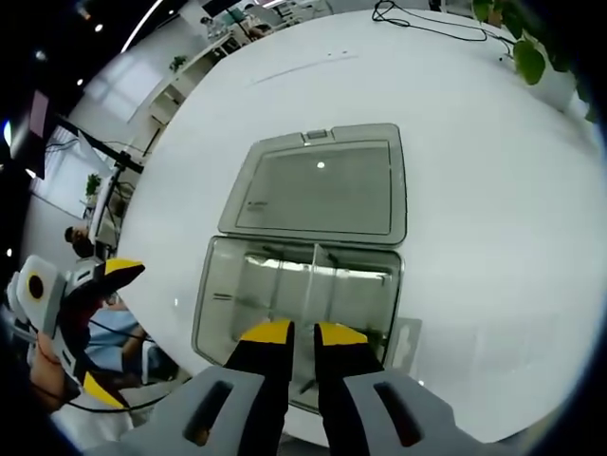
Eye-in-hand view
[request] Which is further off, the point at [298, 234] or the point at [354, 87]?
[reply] the point at [354, 87]
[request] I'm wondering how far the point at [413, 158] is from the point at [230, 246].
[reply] 19.8 cm
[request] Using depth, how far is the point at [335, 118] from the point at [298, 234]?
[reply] 16.5 cm
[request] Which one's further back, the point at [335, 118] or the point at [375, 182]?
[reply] the point at [335, 118]
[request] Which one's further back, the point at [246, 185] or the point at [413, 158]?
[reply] the point at [246, 185]
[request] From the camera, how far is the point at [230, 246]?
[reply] 18.4 cm
